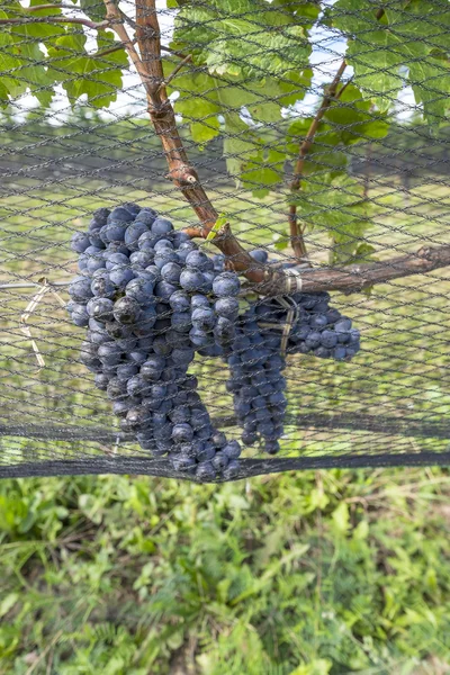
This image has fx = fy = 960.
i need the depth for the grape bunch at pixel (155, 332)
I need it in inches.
approx. 22.7 in
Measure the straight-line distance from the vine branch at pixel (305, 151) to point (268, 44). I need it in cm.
approx. 16.7 cm
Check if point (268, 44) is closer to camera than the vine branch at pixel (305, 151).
yes
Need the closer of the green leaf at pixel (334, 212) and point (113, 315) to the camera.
point (113, 315)
